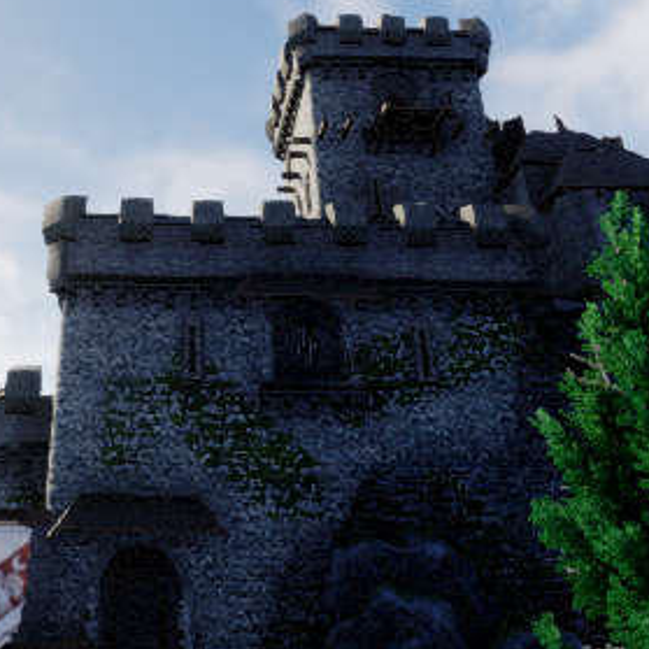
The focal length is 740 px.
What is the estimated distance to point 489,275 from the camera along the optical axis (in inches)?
1291

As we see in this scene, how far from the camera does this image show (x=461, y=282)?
32.4m

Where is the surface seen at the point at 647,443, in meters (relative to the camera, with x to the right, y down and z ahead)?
(2.38, 0.85, 6.34)

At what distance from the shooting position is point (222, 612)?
26.8m

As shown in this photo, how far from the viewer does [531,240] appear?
33.4m

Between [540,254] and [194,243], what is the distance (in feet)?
47.9

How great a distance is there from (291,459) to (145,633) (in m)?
10.1

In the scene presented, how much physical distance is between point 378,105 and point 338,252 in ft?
46.3

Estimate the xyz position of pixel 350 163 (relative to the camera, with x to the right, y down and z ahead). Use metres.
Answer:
(1.22, -8.77, 40.29)

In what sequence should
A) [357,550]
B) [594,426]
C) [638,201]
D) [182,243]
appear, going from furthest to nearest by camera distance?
[638,201]
[182,243]
[357,550]
[594,426]

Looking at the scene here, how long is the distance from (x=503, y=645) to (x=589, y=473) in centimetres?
2002

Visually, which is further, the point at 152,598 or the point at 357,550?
the point at 152,598

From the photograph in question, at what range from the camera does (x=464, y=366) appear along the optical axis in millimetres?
31671

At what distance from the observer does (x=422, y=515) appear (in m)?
28.9

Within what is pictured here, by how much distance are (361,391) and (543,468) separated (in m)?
7.18

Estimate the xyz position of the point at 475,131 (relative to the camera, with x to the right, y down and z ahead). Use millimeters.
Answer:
(8119, -10888, 42508)

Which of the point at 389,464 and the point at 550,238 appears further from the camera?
the point at 550,238

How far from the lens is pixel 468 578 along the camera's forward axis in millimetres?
27334

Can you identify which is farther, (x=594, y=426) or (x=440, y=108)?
(x=440, y=108)

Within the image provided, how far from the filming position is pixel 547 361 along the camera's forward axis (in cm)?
3234

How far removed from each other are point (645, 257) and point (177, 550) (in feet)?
76.3

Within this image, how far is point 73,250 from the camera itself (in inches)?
1157

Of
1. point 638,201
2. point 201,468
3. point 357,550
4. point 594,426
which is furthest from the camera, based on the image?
point 638,201
